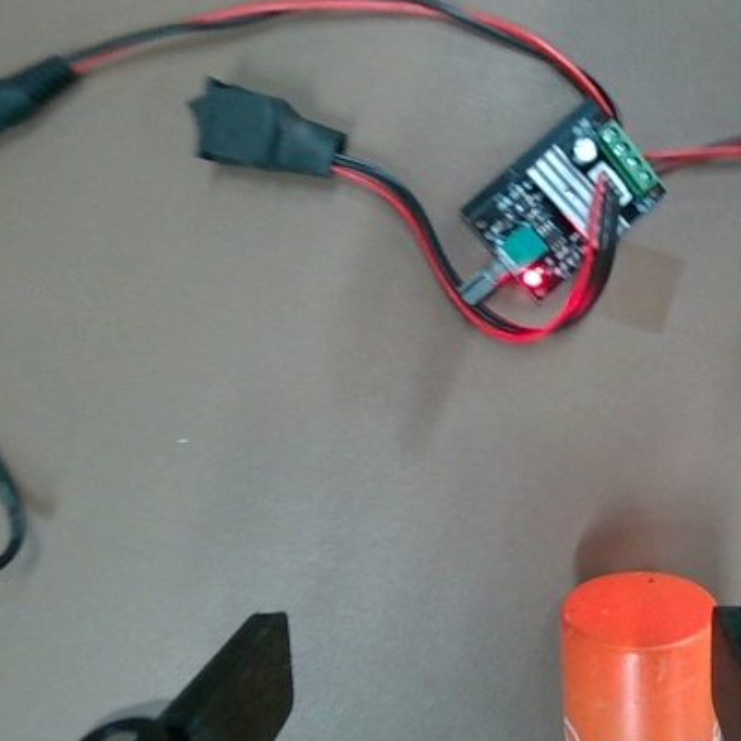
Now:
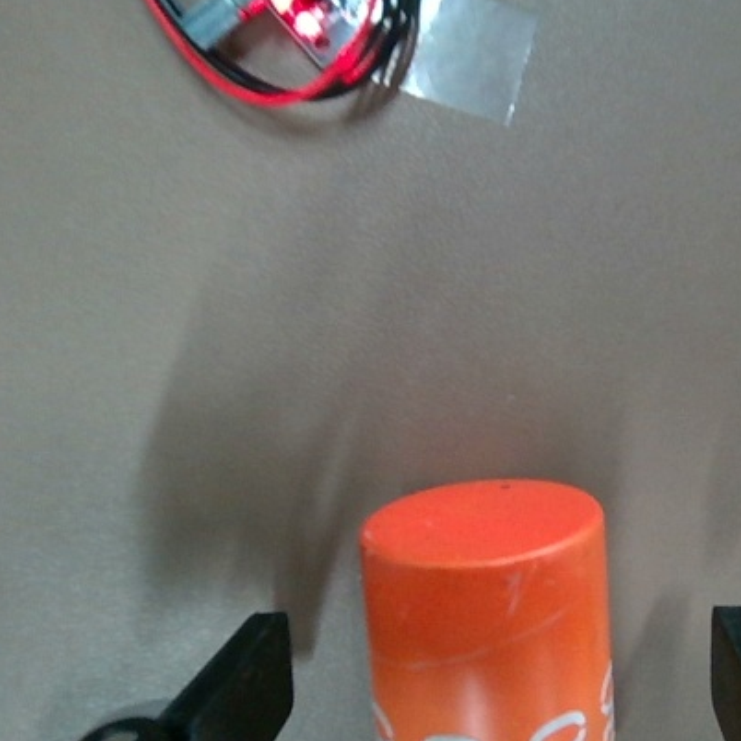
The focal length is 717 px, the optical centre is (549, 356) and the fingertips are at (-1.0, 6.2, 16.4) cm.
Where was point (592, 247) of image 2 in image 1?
[716, 413]
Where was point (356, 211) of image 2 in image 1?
[563, 396]
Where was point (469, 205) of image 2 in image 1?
[634, 388]
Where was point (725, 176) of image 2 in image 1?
out of view
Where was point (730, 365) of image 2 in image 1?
out of view
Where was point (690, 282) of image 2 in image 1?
out of view
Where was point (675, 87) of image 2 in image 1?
out of view
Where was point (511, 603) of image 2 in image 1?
[659, 674]
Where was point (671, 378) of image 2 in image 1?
out of view
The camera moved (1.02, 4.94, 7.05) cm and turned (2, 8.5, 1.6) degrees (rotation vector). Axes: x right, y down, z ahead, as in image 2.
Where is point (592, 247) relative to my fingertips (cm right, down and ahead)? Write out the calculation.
Same point in image 1: (716, 413)
Lens distortion: small
With the camera's turn undone = (716, 413) rotated by (-2, -8.5, -1.6) degrees = (609, 434)
Disparity in y = 434 - 247 = 187 px
Pixels from centre = 434 - 356 = 78 px
Depth = (focal length * move down - pixels from centre * move ahead) / disparity = (717 * 4.94 - 78 * 7.05) / 187 = (3541.98 - 549.9) / 187 = 2992.08 / 187 = 16.0 cm
Right of the camera = (x - centre x) * depth / focal length = (592 - 549) * 16.0 / 717 = 1.0 cm
Down from the camera = (y - centre y) * depth / focal length = (247 - 356) * 16.0 / 717 = -2.4 cm
From the fingertips = (right, down, depth) - fingertips = (1.0, -2.4, 16.0) - (-1.0, 6.2, 16.4) = (2.0, -8.6, -0.4) cm
Between the fingers? no
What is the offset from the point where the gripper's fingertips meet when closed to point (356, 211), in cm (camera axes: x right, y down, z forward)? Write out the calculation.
Same point in image 1: (563, 396)
Lens distortion: small
With the camera's turn undone = (563, 396) rotated by (-2, -8.5, -1.6) degrees = (457, 423)
Disparity in y = 423 - 211 = 212 px
Pixels from centre = 423 - 356 = 67 px
Depth = (focal length * move down - pixels from centre * move ahead) / disparity = (717 * 4.94 - 67 * 7.05) / 212 = (3541.98 - 472.35) / 212 = 3069.63 / 212 = 14.5 cm
Right of the camera = (x - centre x) * depth / focal length = (356 - 549) * 14.5 / 717 = -3.9 cm
Down from the camera = (y - centre y) * depth / focal length = (211 - 356) * 14.5 / 717 = -2.9 cm
From the fingertips = (right, down, depth) - fingertips = (-3.9, -2.9, 14.5) - (-1.0, 6.2, 16.4) = (-2.9, -9.1, -1.9) cm
Between the fingers? no
